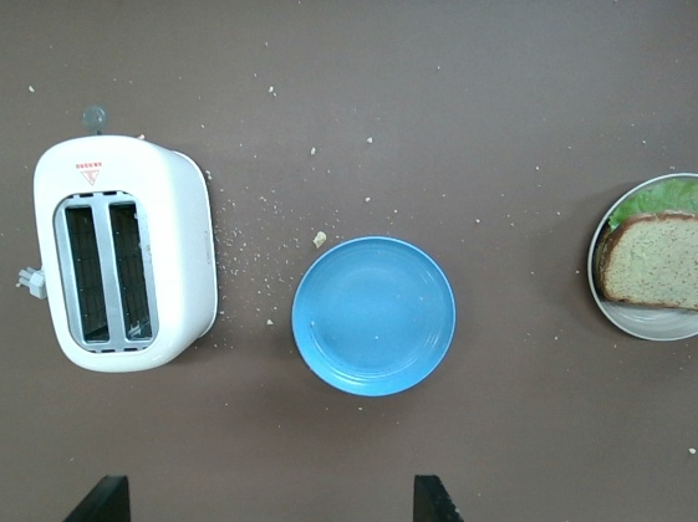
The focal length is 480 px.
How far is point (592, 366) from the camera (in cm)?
61.4
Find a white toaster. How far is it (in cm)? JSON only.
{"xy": [127, 276], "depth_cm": 46.0}
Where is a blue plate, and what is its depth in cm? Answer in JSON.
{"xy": [372, 311], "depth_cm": 60.3}
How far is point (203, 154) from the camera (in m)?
0.581
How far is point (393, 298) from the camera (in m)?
0.598
